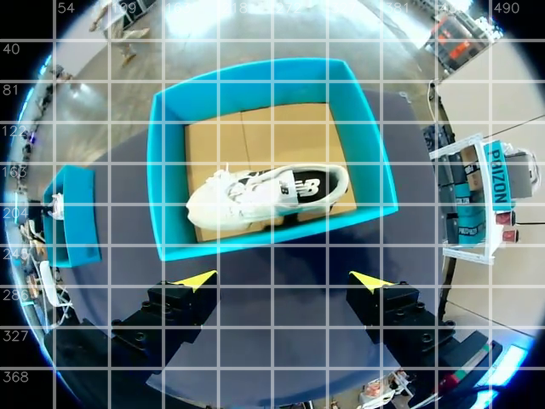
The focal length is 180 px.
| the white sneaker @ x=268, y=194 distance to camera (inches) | 10.3 |
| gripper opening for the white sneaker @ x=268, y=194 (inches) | 3.1 |
